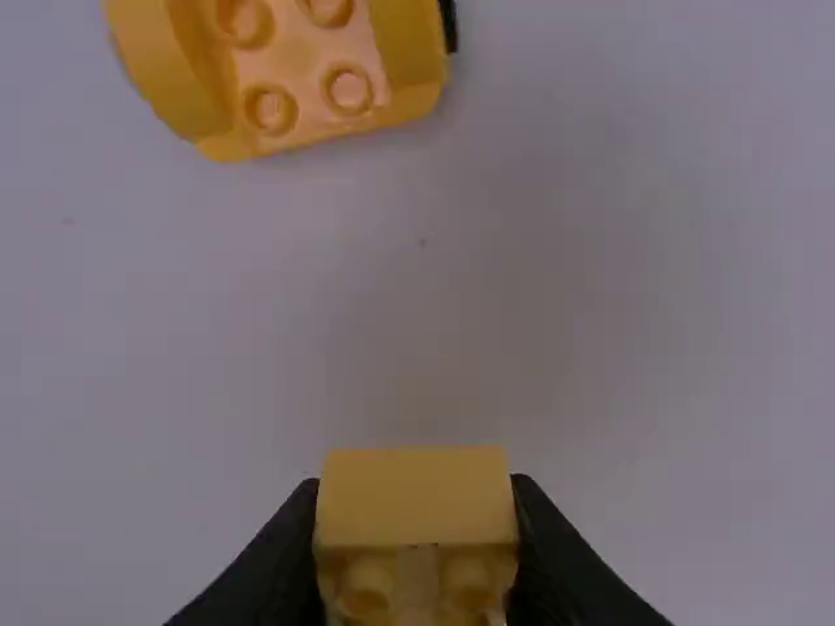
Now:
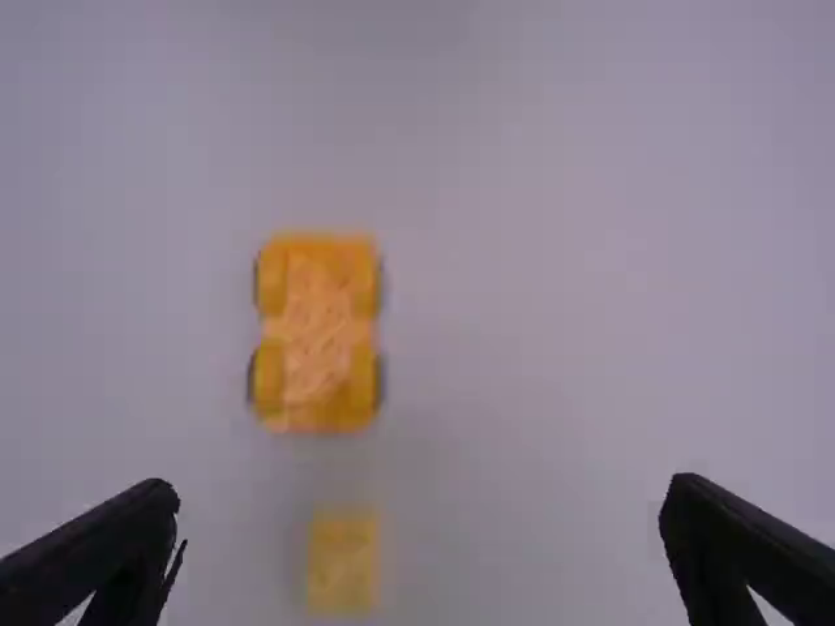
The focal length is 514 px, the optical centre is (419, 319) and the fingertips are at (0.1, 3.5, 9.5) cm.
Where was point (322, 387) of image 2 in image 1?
[299, 35]
